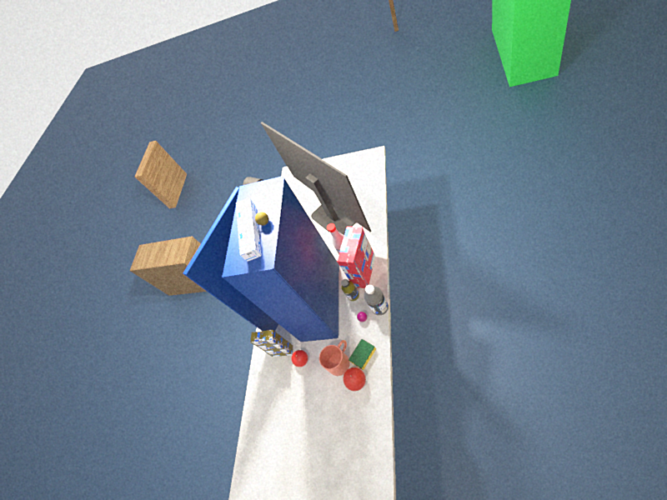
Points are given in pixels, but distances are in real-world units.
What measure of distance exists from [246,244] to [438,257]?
4.831 feet

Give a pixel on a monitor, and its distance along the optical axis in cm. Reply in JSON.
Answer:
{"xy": [322, 183], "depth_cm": 153.0}

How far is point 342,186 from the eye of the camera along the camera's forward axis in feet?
4.445

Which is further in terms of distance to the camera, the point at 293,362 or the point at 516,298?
the point at 516,298

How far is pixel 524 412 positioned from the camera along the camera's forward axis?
1694 mm

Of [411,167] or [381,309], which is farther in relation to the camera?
[411,167]

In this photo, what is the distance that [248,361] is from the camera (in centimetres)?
227.7

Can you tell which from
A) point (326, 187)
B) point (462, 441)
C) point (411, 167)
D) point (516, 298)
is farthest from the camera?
point (411, 167)

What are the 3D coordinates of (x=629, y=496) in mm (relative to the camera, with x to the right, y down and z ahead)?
(1128, 937, 1448)

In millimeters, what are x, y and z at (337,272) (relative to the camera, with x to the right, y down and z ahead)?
(15, 91, 1569)

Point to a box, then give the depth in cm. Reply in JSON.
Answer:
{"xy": [271, 343], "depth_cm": 135.8}

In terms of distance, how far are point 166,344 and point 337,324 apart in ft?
5.269

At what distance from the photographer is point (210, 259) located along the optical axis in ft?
3.821

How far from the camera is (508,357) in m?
1.832

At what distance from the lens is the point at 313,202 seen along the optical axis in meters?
1.853

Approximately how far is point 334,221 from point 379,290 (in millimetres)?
491

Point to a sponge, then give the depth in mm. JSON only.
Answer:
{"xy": [362, 354], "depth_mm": 1348}

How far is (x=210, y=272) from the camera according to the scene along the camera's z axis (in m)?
1.174

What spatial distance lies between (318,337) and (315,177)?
630mm

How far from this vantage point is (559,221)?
2.106 metres
